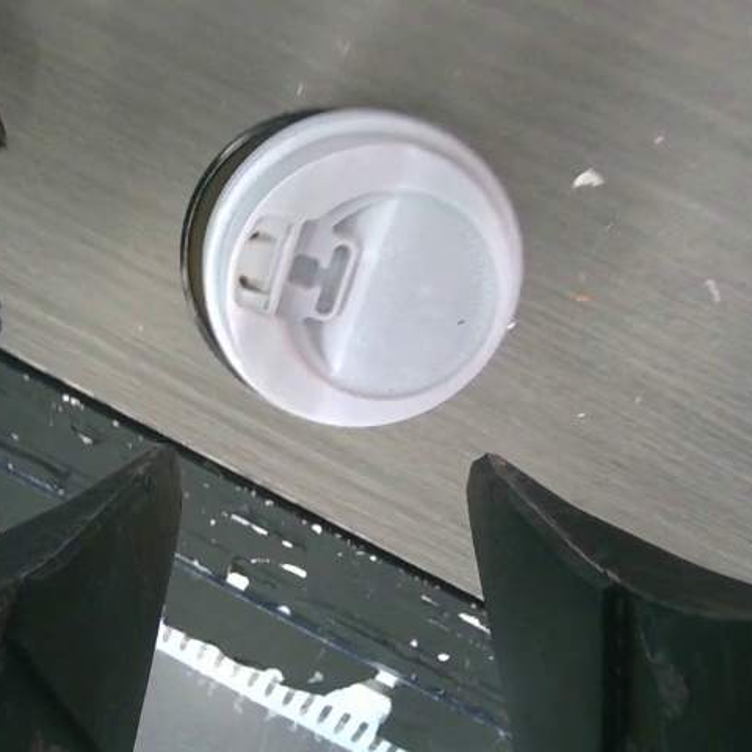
Measure the width of the white lid from the image. Reply in plain English. -> About 3.4 in.
At what distance from the camera does the white lid appear? Reply in plain English. -> Maybe 6.9 in.
